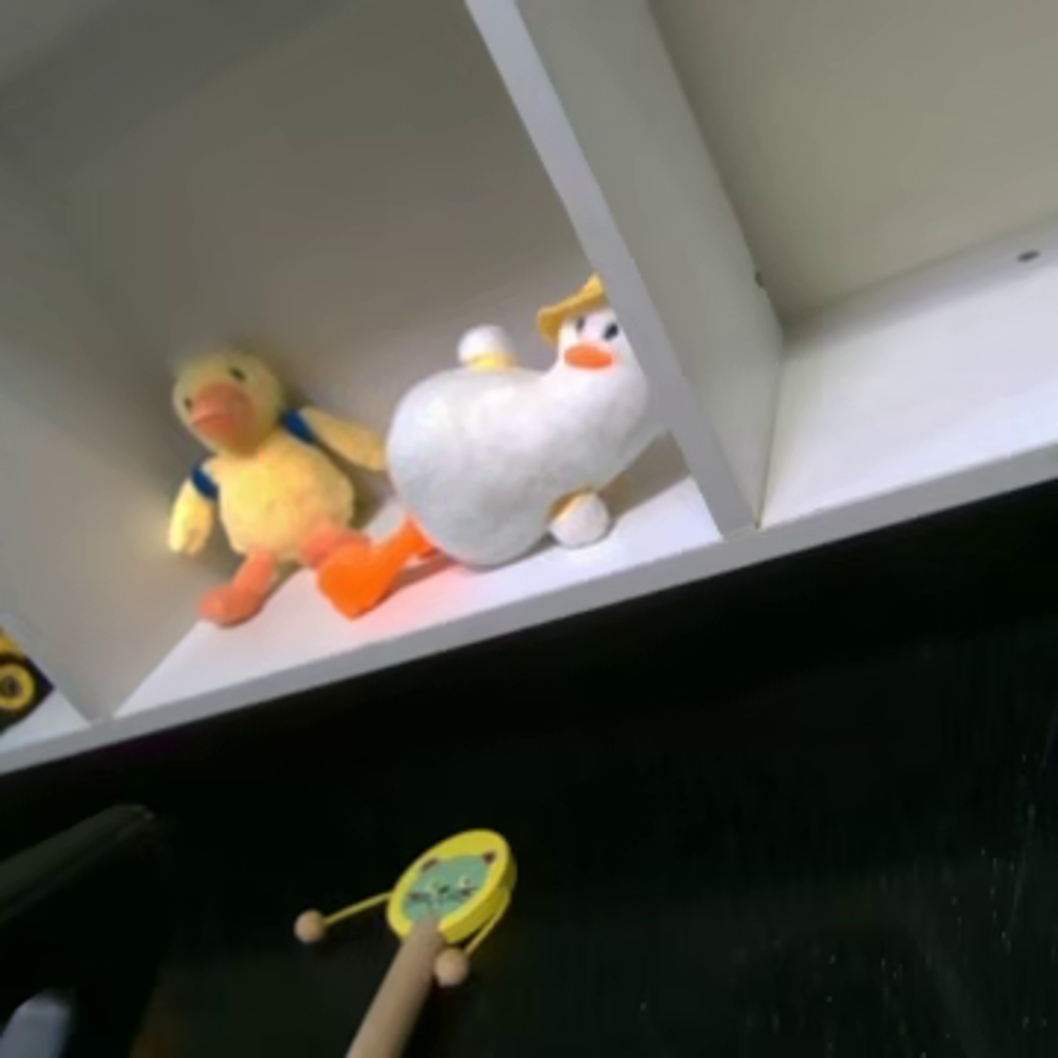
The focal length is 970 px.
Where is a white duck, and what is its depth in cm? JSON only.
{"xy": [512, 439], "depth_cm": 34.7}
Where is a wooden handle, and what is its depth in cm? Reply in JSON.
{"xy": [404, 994], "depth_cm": 31.7}
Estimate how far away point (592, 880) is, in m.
0.341
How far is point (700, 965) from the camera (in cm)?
29.2
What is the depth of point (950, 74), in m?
0.414
